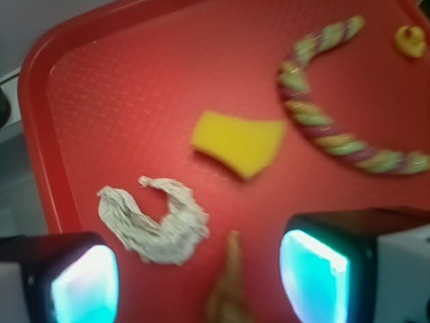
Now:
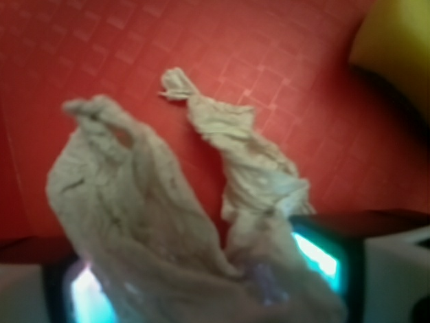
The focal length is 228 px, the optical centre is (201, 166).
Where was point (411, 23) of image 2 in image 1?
[201, 139]
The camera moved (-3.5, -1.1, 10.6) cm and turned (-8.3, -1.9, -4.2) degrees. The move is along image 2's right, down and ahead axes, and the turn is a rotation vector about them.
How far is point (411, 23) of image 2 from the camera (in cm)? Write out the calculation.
Same point in image 1: (201, 139)
Lens distortion: too large to triangulate
Depth ≈ 3.8 cm
